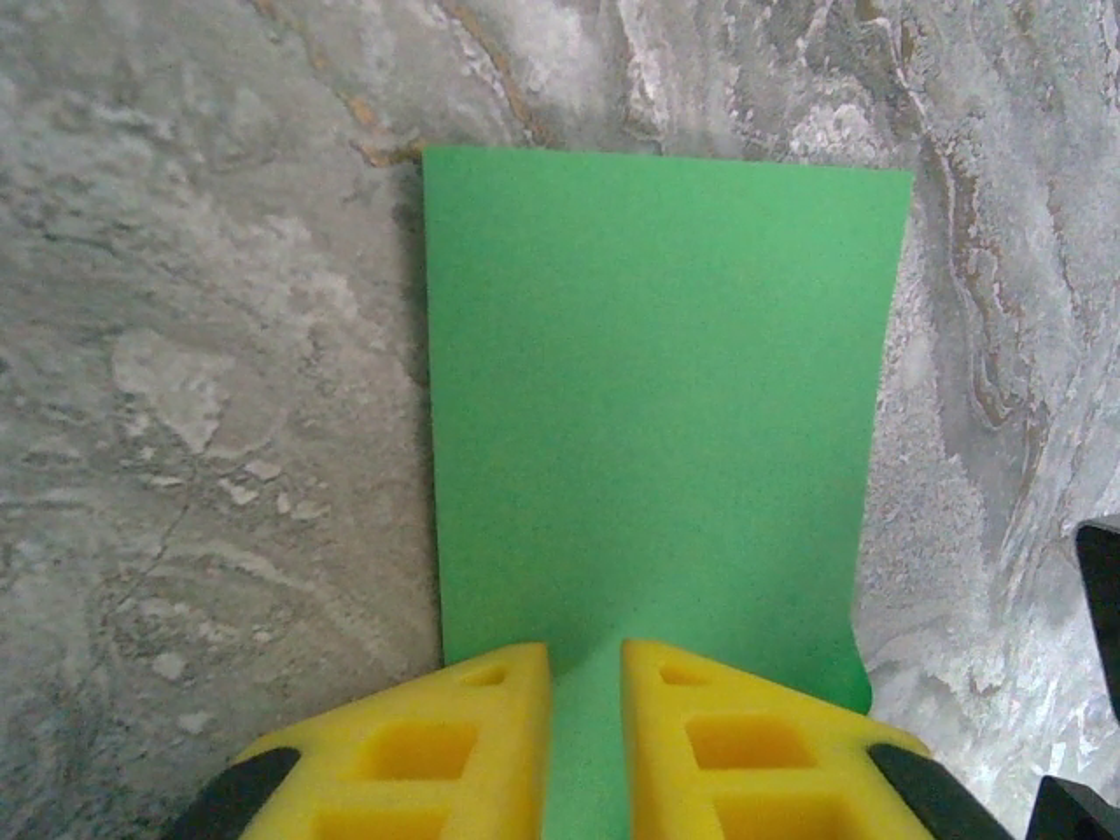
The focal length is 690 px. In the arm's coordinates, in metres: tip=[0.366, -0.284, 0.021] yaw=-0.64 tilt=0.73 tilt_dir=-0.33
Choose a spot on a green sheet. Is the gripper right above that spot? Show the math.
Green sheet: at (658, 328)
Where the gripper would land: (560, 666)
Error right in the picture ≈ 0.015 m
Error up in the picture ≈ 0.046 m
Picture right, in the arm's axes = (cos(yaw), sin(yaw)) = (cos(-0.64), sin(-0.64)) = (0.802, -0.597)
Picture up, in the arm's axes = (-sin(yaw), cos(yaw)) = (0.597, 0.802)
Move = error right × picture right + error up × picture up = 0.015 × (0.802, -0.597) + 0.046 × (0.597, 0.802) = (0.039, 0.028) m
Goal = tip + move = (0.366, -0.284) + (0.039, 0.028) = (0.405, -0.256) m
Distance to move = √(0.039² + 0.028²) = 0.048 m
Lined up (within 0.02 m)? 0.048 ≥ 0.02, so no
